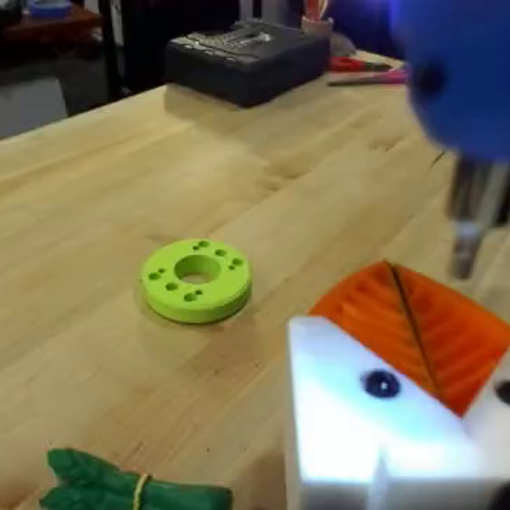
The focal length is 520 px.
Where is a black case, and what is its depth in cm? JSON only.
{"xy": [245, 64], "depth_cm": 71.4}
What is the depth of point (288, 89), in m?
0.803
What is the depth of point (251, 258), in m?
0.468
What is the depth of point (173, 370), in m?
0.361
